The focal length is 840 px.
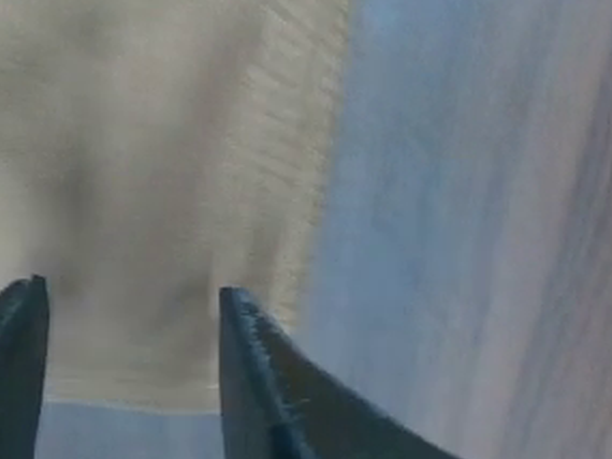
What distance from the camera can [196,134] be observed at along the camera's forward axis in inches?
6.15

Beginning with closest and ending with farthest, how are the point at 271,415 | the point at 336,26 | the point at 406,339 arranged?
the point at 271,415, the point at 336,26, the point at 406,339

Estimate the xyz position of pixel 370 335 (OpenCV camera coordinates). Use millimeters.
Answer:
(13, 22, 180)

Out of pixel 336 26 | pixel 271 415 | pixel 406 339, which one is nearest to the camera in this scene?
pixel 271 415

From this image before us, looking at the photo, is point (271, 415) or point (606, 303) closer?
point (271, 415)

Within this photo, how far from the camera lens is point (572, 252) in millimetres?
178

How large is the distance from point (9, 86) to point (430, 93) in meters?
0.078

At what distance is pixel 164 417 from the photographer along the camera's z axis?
183 mm

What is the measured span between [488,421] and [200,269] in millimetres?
74

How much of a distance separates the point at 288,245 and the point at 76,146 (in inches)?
1.82

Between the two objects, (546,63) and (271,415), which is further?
(546,63)

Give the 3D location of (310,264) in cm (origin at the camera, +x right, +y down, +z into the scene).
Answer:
(0.0, 0.7, 17.2)

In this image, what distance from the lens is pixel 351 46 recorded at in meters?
0.153

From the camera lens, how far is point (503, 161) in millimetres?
168

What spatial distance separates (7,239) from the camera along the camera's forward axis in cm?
16.0

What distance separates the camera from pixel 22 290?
13.4 centimetres

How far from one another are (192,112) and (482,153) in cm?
5.6

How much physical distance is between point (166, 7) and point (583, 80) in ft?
0.257

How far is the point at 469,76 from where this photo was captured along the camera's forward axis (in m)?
0.159

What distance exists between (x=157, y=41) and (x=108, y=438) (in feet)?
0.293

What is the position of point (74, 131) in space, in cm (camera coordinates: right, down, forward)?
(-4.4, -1.8, 15.3)

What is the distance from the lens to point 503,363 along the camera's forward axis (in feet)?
0.616
